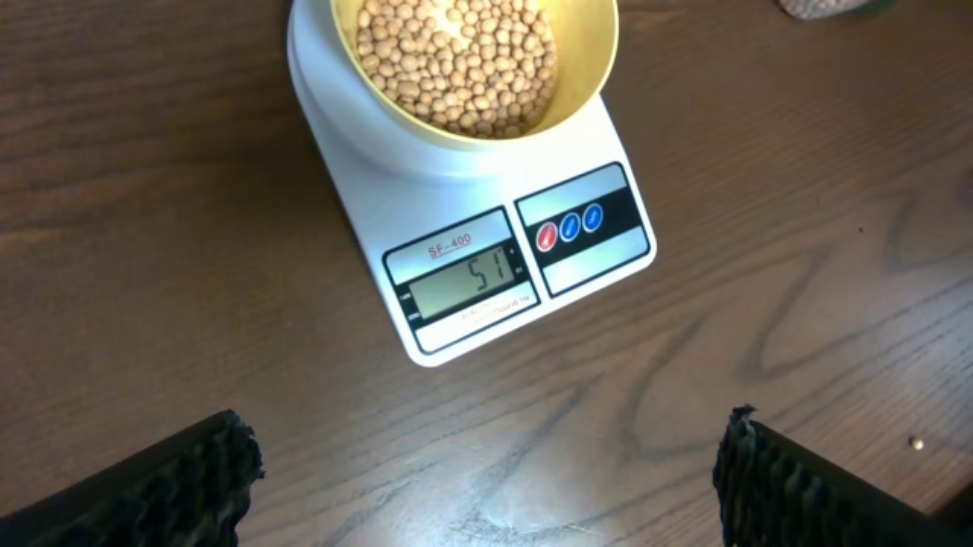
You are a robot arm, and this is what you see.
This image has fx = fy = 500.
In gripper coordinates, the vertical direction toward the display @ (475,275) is down.
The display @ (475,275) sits 6.3 inches from the gripper's fingertips.
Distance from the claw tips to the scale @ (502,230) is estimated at 6.6 inches.
